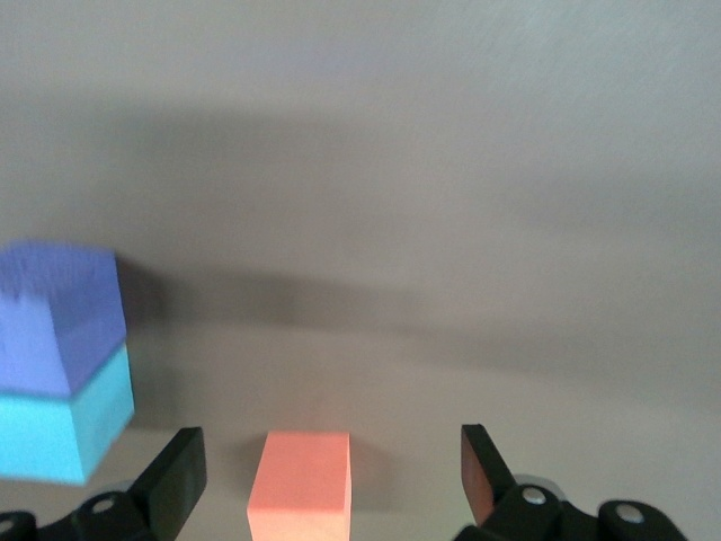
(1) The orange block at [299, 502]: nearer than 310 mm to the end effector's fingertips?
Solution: Yep
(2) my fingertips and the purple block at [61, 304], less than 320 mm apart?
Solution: Yep
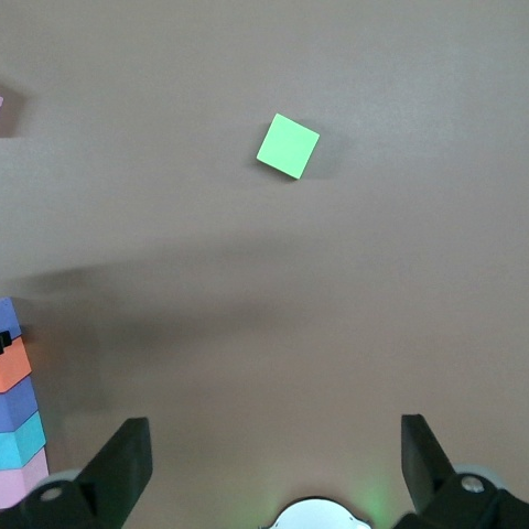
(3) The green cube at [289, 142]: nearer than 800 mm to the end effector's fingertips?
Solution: Yep
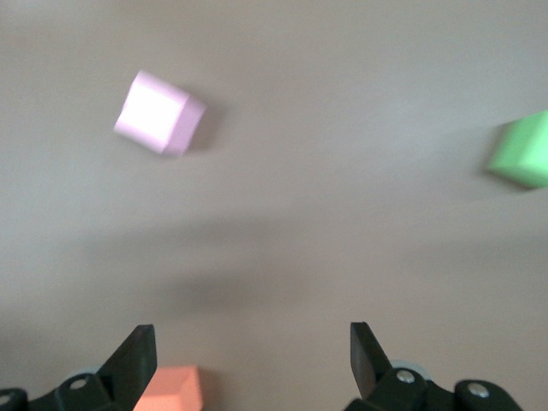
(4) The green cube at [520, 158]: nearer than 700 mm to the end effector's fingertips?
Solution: Yep
